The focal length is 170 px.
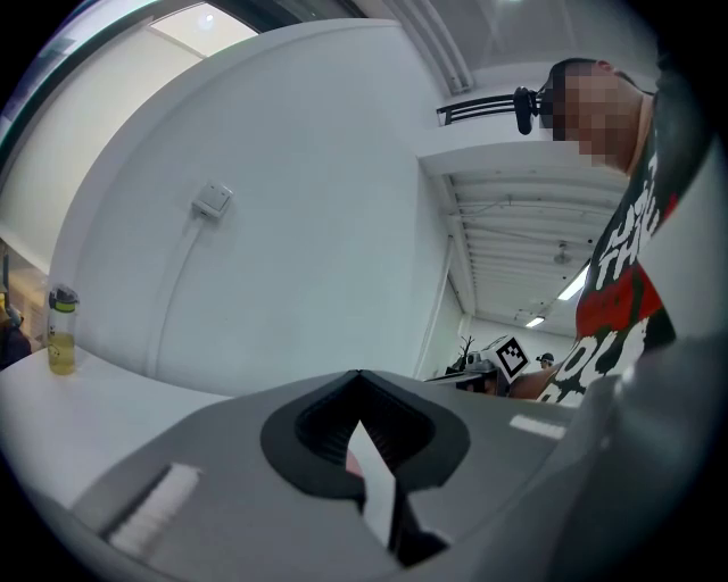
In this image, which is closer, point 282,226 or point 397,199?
point 282,226

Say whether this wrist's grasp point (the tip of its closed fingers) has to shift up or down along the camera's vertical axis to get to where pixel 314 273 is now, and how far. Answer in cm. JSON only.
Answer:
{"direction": "up", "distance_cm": 11.2}

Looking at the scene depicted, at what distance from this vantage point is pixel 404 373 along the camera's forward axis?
150.9 cm

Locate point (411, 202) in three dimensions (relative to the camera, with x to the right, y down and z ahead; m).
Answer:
(0.356, -0.627, 1.153)

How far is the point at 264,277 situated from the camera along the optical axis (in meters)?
0.506

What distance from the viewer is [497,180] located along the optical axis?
1.238 metres

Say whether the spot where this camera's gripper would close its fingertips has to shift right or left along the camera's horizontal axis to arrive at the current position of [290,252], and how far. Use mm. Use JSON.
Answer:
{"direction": "left", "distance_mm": 257}

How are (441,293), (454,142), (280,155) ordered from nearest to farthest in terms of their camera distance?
(280,155) → (454,142) → (441,293)

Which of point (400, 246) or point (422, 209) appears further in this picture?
point (422, 209)

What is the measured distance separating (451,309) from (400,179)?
3045mm

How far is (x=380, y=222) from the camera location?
2.994ft

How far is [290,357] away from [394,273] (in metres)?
0.775

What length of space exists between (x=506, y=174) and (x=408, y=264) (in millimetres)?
1340

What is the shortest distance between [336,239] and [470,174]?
5.314ft

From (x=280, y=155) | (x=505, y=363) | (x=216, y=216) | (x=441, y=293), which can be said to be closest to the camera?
(x=505, y=363)

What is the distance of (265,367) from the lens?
52.9 cm

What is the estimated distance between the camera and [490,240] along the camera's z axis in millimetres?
2055

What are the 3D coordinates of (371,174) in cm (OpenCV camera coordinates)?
(4.7, -59.9, 80.1)

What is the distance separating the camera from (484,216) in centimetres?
174.3

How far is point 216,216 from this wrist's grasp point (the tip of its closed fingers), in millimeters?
525

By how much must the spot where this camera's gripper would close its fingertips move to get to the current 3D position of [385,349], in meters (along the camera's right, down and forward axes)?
(0.149, 0.371, 1.034)

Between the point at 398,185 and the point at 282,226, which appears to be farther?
the point at 398,185

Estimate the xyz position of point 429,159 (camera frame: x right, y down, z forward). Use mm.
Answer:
(529, -1022, 1119)

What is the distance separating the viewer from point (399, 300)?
1204 mm

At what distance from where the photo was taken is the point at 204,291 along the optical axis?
1.233 feet

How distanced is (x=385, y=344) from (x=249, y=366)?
84.8 centimetres

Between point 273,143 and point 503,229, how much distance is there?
2492 mm
